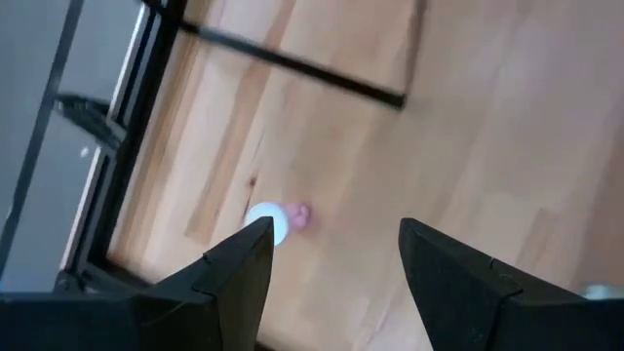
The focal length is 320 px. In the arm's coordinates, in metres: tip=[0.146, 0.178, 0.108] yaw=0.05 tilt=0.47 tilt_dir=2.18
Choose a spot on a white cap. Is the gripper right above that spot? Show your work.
White cap: pixel (267, 209)
Spot straight below the gripper: (374, 211)
Gap right in the image ≈ -0.056 m
Gap up in the image ≈ 0.005 m
Image right, in the arm's axes = (cos(yaw), sin(yaw)) = (cos(0.05), sin(0.05)) = (0.999, 0.050)
Image up, in the arm's axes = (-sin(yaw), cos(yaw)) = (-0.050, 0.999)
Move = gap right * image right + gap up * image up = -0.056 * (0.999, 0.050) + 0.005 * (-0.050, 0.999) = (-0.056, 0.002) m
Goal = tip + move = (0.146, 0.178) + (-0.056, 0.002) = (0.090, 0.180) m
Distance to move = sqrt((-0.056)^2 + 0.002^2) = 0.056 m
Lined up (within 0.02 m)? 0.056 >= 0.02, so no
